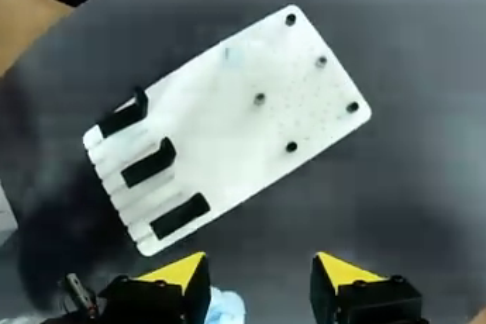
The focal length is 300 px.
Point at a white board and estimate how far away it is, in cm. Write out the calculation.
Position in the image: (261, 103)
Edges: (184, 65), (260, 189)
Size in the image = sqrt((260 - 184)^2 + (189 - 65)^2) = 145 px
Physical size: about 15.9 cm
Distance from the camera = focal length * physical size / size in the image = 300 * 15.9 / 145 = 32.9 cm
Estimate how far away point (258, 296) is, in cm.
30.1
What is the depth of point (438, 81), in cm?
33.3
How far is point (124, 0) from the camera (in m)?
0.326
